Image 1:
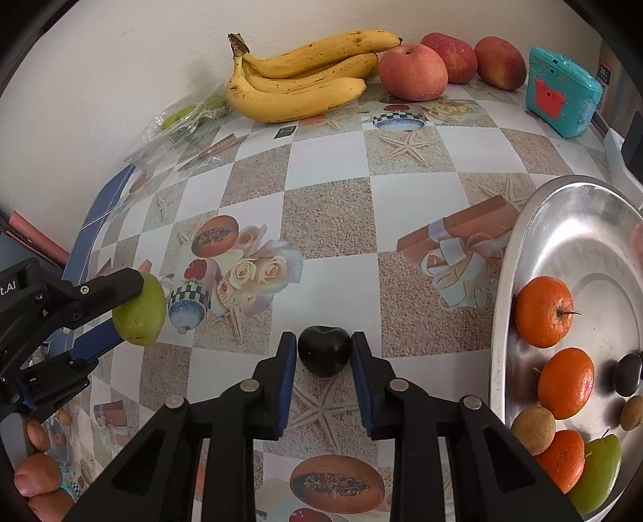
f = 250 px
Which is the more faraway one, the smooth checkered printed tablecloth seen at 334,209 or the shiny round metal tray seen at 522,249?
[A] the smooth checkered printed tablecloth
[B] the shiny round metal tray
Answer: [A] the smooth checkered printed tablecloth
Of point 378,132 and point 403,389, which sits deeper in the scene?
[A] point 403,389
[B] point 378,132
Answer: [B] point 378,132
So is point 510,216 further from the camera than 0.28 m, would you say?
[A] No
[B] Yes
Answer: [A] No
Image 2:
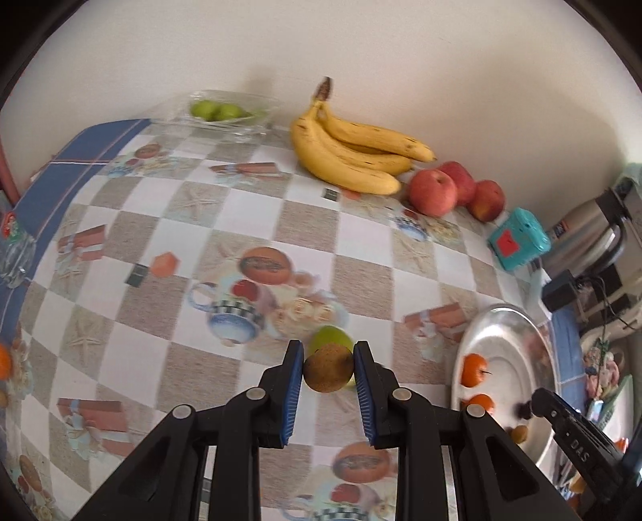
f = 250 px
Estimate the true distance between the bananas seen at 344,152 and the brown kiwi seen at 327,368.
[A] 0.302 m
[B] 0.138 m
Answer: [A] 0.302 m
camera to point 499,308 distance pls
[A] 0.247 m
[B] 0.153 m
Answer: [A] 0.247 m
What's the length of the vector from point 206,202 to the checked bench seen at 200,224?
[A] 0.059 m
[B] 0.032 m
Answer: [B] 0.032 m
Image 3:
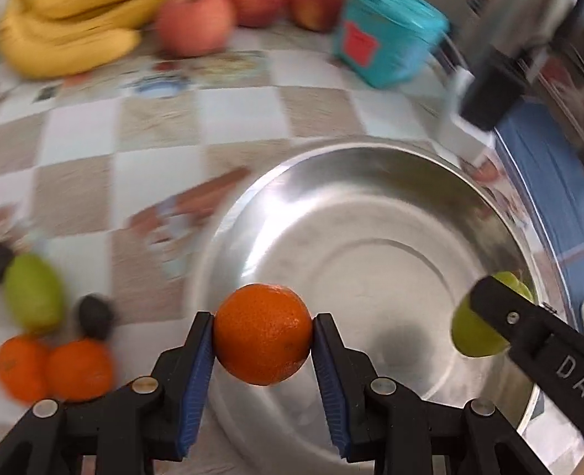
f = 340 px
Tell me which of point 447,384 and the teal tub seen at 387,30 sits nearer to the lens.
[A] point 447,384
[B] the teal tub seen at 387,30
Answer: [A] point 447,384
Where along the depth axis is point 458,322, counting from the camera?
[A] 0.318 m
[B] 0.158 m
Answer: [B] 0.158 m
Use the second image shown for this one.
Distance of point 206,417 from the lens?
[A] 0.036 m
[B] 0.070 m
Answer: [B] 0.070 m
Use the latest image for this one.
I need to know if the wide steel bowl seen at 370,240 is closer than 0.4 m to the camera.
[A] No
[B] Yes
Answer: [B] Yes
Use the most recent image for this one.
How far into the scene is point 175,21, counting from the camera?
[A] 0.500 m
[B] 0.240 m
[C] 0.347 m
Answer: [B] 0.240 m
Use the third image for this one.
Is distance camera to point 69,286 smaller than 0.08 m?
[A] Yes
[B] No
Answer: [B] No
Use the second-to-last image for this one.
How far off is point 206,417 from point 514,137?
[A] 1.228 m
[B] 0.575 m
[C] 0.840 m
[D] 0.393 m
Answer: [B] 0.575 m
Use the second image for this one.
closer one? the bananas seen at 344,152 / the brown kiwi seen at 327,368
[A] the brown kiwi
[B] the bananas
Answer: [A] the brown kiwi
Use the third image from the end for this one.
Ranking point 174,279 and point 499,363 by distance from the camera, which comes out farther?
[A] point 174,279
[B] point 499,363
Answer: [A] point 174,279
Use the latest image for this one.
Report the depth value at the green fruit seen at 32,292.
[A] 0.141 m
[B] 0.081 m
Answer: [A] 0.141 m
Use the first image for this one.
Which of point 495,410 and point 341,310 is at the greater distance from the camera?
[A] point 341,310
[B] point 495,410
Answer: [A] point 341,310
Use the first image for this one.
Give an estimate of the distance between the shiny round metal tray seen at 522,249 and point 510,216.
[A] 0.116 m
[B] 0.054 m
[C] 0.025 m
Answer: [B] 0.054 m
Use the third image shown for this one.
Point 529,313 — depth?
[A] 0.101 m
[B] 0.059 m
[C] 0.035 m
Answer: [A] 0.101 m
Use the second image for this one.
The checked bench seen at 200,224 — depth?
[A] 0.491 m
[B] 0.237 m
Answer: [B] 0.237 m
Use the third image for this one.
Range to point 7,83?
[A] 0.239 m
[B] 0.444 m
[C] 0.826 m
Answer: [A] 0.239 m
